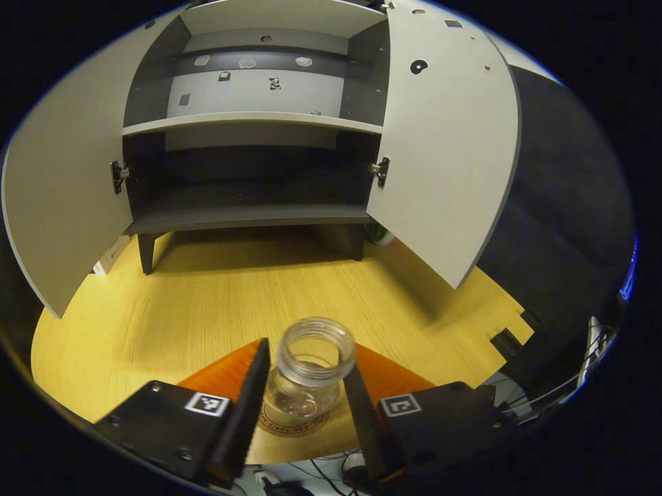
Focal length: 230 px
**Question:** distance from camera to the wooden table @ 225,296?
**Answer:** 30.8 centimeters.

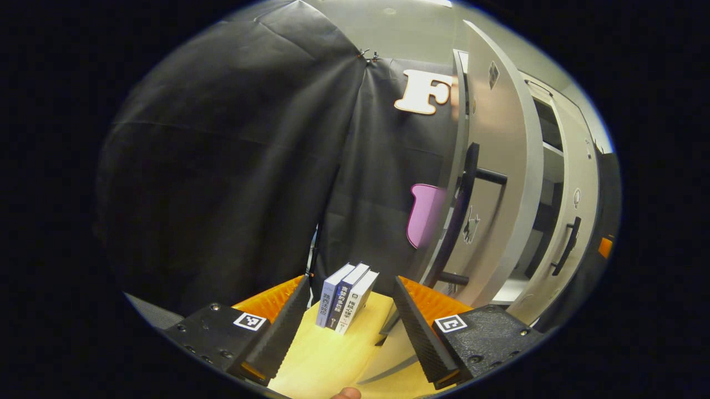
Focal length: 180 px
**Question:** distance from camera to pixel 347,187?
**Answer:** 68.6 centimeters.

